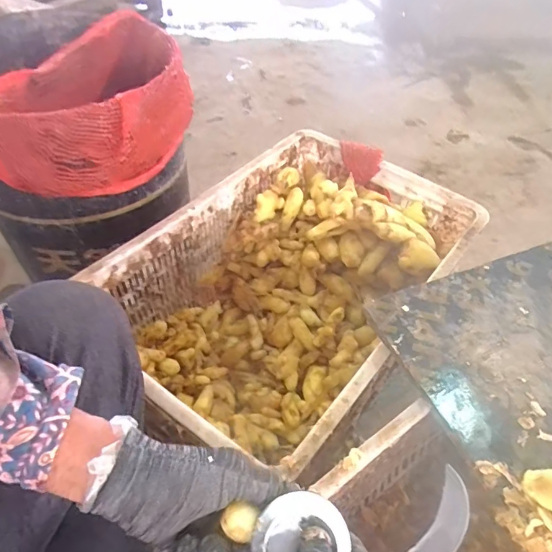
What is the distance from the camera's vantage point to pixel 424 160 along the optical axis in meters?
1.262

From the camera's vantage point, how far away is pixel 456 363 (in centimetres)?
45.5

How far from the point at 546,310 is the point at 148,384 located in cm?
45.4

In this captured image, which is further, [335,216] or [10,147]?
[335,216]

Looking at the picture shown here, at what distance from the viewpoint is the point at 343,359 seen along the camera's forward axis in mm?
676

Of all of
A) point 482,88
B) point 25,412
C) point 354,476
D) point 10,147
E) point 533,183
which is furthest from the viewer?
point 482,88

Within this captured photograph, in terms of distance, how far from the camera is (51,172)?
0.554 m

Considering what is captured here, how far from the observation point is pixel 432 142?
1.320 meters

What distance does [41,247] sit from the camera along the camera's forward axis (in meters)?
0.690

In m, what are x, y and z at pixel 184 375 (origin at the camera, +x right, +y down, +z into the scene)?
(-0.139, 0.152, 0.681)

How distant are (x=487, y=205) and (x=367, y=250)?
60.3cm

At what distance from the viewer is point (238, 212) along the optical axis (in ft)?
2.419

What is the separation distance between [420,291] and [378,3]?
7.291 ft

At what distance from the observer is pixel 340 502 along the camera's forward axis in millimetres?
388

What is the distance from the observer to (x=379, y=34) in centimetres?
213.0

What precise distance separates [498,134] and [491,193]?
0.304 metres

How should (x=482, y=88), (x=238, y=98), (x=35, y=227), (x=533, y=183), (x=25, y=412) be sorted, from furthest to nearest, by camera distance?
(x=482, y=88)
(x=238, y=98)
(x=533, y=183)
(x=35, y=227)
(x=25, y=412)

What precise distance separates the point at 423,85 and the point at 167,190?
1.363 metres

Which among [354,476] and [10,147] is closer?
[354,476]

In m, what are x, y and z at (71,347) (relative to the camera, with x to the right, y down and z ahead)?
(-0.165, 0.058, 0.365)

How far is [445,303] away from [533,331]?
9.7 cm

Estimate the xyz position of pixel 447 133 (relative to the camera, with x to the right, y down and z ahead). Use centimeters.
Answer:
(51.6, -42.9, 134.8)

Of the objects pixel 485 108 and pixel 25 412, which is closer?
pixel 25 412
